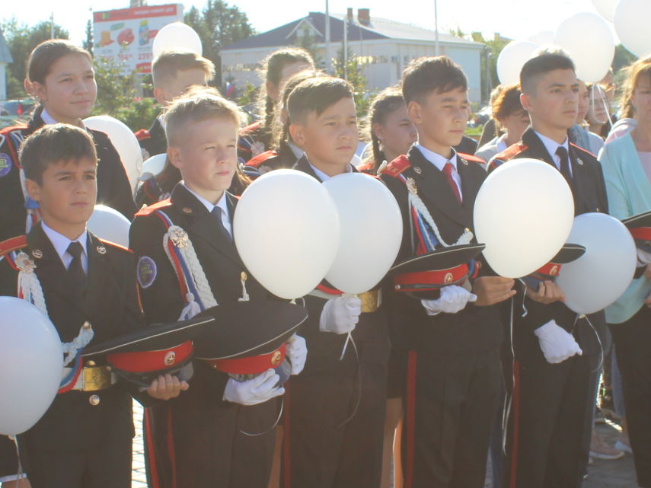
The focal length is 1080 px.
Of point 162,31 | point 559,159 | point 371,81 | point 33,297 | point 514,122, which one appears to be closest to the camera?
point 33,297

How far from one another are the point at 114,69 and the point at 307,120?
96.9 ft

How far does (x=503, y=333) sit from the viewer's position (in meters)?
4.49

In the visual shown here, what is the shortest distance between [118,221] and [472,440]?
1.62 m

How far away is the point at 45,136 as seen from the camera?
3.47 metres

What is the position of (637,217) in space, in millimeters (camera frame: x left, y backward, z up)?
(-1453, -5050, 125)

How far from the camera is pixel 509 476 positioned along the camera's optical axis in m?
4.68

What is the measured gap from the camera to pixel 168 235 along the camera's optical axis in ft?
11.6

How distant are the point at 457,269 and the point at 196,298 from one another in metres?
1.04

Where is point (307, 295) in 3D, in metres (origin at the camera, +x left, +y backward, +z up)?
(0.07, -4.05, -0.19)

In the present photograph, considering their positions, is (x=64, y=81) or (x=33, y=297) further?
(x=64, y=81)

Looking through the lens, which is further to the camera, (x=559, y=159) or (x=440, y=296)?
(x=559, y=159)

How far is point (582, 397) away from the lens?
4.70m

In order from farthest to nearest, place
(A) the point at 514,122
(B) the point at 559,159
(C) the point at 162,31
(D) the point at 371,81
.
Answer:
1. (D) the point at 371,81
2. (C) the point at 162,31
3. (A) the point at 514,122
4. (B) the point at 559,159

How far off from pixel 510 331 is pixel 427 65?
121 centimetres

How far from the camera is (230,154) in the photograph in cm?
362

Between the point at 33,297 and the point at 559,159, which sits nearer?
the point at 33,297

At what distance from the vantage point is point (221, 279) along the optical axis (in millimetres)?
3592

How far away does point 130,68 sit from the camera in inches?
1807

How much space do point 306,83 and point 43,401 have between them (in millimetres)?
1657

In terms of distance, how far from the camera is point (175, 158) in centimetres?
365

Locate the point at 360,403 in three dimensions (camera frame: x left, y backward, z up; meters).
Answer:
(-0.13, -4.05, -0.60)

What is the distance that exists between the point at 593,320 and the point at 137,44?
133 ft
